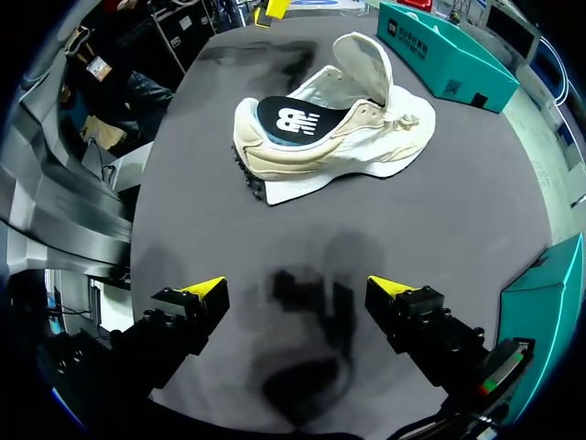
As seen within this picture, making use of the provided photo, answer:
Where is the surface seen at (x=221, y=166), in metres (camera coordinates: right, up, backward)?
(-0.114, 0.067, -0.271)

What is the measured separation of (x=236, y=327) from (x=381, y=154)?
0.263 m

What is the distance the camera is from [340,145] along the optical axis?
0.167m

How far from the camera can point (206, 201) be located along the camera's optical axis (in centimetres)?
25.5

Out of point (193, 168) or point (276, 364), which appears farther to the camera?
point (193, 168)

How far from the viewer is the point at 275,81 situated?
0.331m

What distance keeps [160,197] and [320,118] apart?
27.6 centimetres

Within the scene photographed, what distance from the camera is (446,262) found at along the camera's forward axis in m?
0.192

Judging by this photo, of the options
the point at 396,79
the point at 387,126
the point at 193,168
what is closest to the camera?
the point at 387,126

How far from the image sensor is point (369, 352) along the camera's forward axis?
170 millimetres

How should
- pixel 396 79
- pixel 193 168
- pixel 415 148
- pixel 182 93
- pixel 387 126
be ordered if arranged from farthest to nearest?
pixel 182 93 → pixel 396 79 → pixel 193 168 → pixel 415 148 → pixel 387 126

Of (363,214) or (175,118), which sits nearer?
(363,214)

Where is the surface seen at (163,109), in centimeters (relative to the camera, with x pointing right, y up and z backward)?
(-92.1, 69.7, -96.9)

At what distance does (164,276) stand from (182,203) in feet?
0.377

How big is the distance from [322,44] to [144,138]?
4.222ft

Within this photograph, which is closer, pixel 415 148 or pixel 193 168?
pixel 415 148

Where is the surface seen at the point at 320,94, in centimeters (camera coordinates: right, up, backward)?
(2.8, 13.5, -19.7)

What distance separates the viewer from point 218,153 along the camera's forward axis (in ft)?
0.920

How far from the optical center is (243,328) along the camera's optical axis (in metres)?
0.195

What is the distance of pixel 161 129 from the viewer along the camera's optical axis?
1.082 feet

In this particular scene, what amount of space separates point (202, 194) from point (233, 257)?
0.105 metres

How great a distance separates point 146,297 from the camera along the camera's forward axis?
214 millimetres

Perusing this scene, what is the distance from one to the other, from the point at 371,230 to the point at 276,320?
0.500 ft
